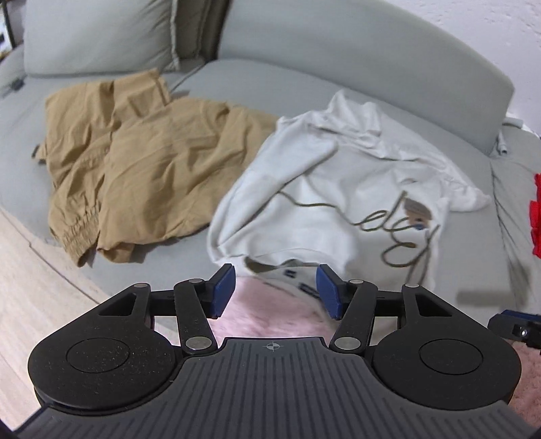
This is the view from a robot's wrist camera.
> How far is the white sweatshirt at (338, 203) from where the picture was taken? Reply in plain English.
In camera coordinates, the white sweatshirt at (338, 203) has a depth of 33.1 centimeters.
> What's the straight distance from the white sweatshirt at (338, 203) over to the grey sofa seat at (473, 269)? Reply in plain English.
From the white sweatshirt at (338, 203) to the grey sofa seat at (473, 269) it is 25.1 centimeters.
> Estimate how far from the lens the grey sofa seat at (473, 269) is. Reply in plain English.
The grey sofa seat at (473, 269) lies at roughly 30.1 centimeters from the camera.
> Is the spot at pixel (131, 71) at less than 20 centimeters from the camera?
No
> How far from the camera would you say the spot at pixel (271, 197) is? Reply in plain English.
The spot at pixel (271, 197) has a depth from the camera of 30.1 centimeters.
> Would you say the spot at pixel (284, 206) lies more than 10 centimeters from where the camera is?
Yes
